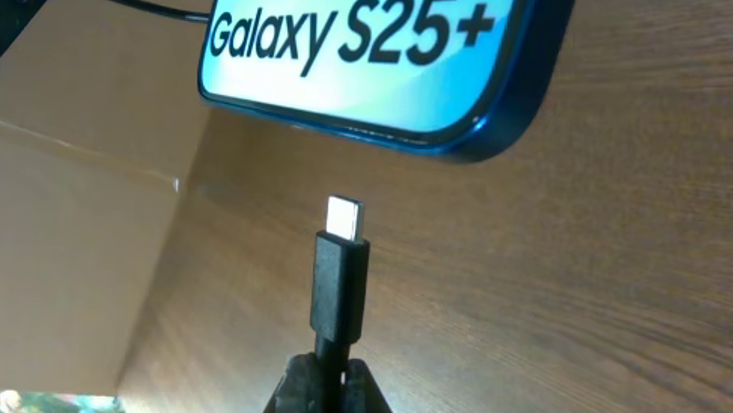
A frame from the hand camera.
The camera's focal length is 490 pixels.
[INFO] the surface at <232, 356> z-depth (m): 0.58
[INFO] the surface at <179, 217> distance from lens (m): 0.85
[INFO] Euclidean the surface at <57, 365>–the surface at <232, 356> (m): 0.42
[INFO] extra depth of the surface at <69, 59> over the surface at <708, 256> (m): 0.45
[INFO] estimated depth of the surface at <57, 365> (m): 0.79
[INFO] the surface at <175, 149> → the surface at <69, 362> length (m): 0.40
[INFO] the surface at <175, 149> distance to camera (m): 0.83
